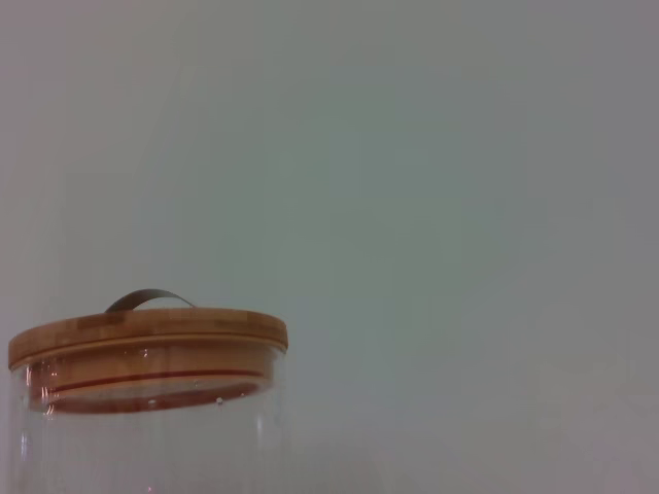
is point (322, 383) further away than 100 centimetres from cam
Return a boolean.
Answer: false
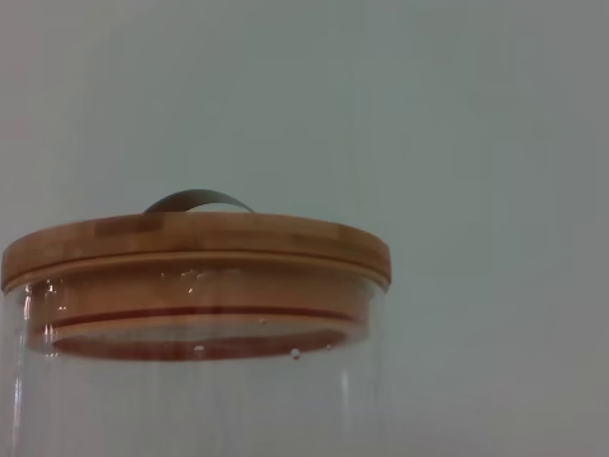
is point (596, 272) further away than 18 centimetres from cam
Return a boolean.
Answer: true
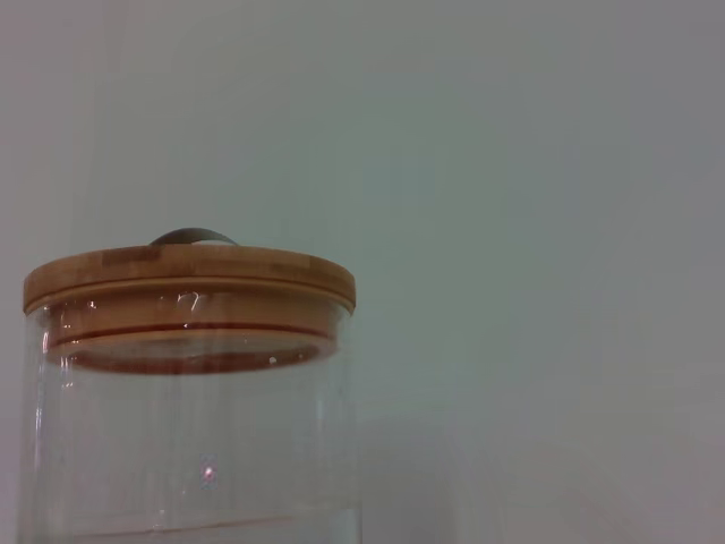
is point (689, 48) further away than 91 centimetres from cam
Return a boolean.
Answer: false
